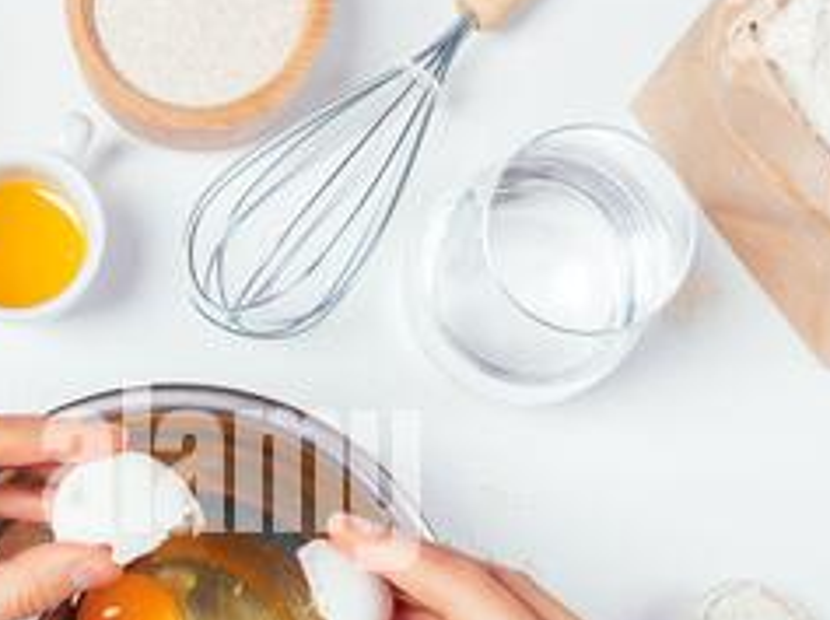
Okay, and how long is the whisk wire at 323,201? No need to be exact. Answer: around 14 cm
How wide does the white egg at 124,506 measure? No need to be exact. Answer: around 4 cm
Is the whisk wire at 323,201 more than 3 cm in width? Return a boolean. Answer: true
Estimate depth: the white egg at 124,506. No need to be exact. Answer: around 70 cm
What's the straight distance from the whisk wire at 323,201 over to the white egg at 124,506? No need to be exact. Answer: around 17 cm
